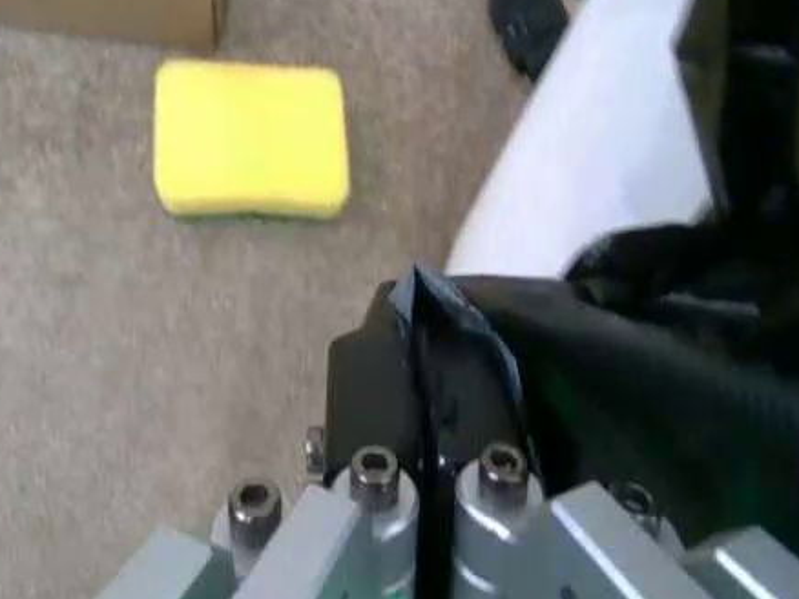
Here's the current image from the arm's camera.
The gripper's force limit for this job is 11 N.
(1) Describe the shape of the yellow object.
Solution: It is a rectangular block with rounded corners.
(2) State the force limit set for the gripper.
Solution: 11 N
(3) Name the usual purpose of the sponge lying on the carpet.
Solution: Cleaning or scrubbing surfaces
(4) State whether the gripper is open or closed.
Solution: Closed, or nearly so
